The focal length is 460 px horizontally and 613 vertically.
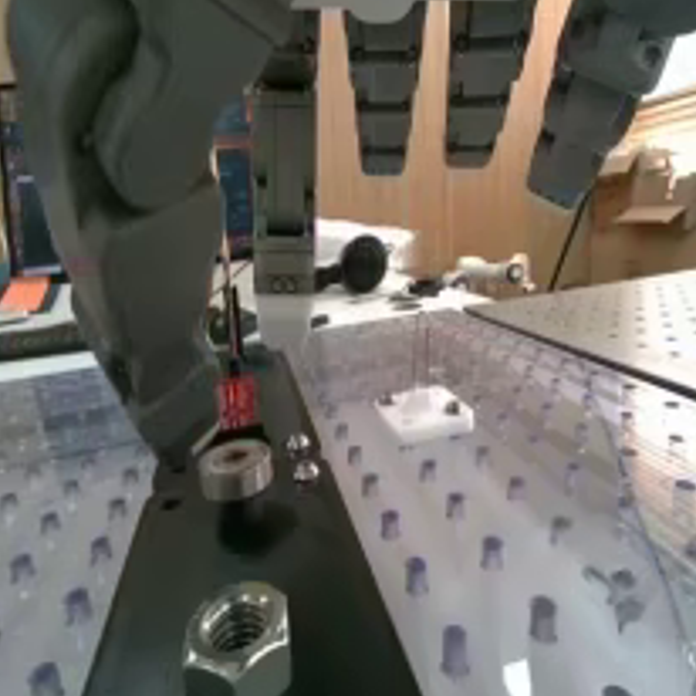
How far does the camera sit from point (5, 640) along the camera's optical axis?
0.422ft

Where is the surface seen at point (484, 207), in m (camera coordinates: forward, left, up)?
(2.783, -0.829, 0.641)

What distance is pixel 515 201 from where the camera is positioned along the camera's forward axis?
2840 millimetres

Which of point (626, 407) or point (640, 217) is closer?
point (626, 407)

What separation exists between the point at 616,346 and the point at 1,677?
33.3cm

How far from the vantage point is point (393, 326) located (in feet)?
1.38

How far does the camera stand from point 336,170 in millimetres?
2478

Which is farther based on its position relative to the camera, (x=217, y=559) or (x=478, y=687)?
(x=217, y=559)

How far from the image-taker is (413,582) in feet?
0.43

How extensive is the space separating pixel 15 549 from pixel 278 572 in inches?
4.21

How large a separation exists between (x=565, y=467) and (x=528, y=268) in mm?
2981

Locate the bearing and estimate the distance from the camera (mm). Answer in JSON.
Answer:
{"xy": [238, 471], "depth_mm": 144}

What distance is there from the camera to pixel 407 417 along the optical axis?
216 millimetres

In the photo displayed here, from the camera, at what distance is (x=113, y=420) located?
0.27 metres

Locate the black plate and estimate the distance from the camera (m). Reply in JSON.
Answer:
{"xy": [342, 623], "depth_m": 0.110}

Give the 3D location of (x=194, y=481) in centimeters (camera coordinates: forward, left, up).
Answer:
(18.0, 5.9, -3.9)

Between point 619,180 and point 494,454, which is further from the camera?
point 619,180

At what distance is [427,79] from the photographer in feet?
8.45

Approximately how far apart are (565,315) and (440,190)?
2394 millimetres
